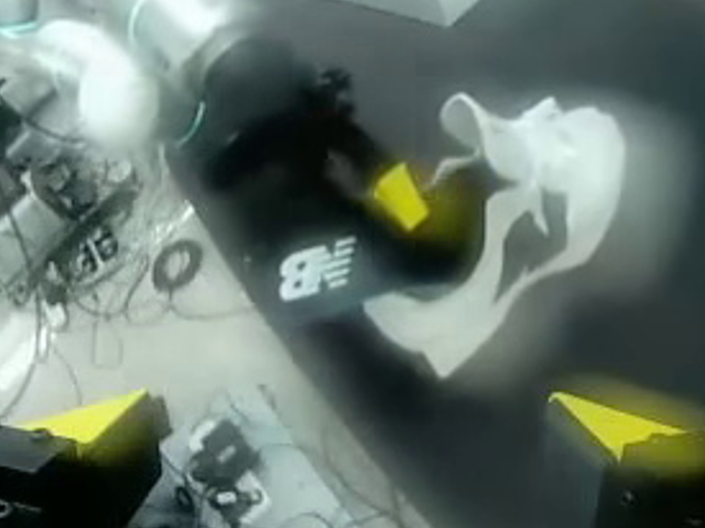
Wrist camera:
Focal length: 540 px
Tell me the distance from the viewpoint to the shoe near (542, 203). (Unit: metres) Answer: 0.413
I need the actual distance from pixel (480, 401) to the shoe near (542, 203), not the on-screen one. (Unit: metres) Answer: 0.166
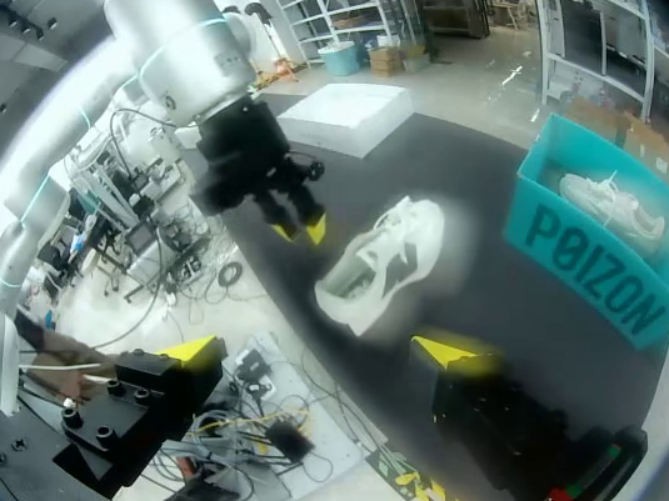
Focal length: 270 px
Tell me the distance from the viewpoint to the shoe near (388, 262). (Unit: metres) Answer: 0.397
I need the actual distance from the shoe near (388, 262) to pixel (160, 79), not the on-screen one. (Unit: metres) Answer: 0.374
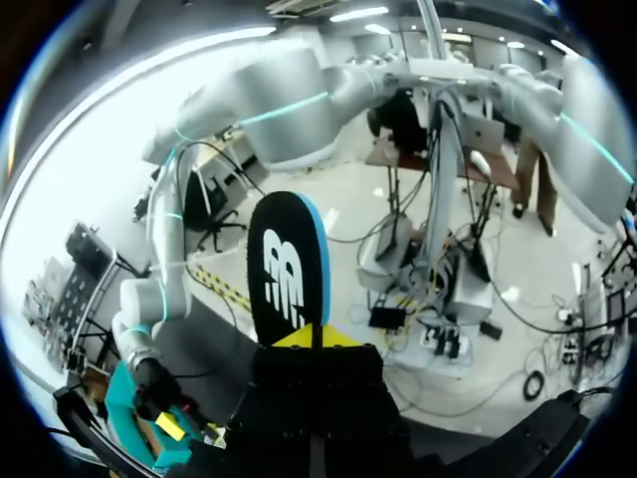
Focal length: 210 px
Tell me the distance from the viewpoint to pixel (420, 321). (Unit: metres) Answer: 1.001
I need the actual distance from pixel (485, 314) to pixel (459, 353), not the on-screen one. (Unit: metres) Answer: 0.234
